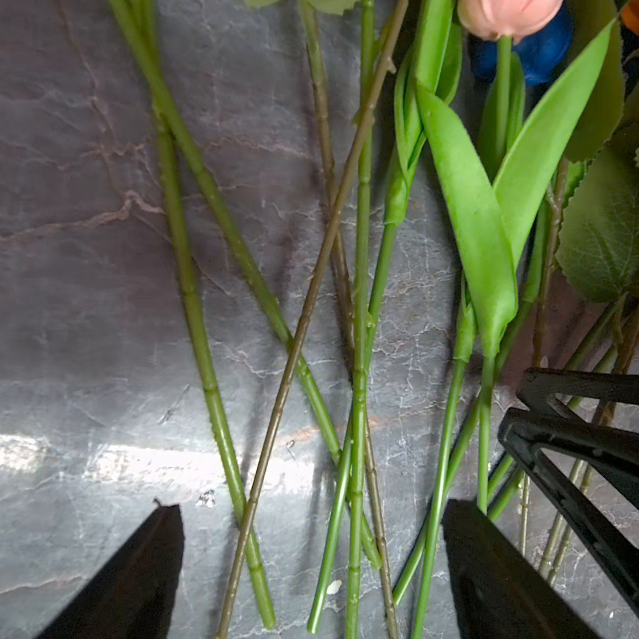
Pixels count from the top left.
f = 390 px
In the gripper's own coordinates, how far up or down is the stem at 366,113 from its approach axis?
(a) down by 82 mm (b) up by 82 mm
b
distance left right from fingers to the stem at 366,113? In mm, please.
Right by 18 mm
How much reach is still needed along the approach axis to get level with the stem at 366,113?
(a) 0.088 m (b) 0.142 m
a
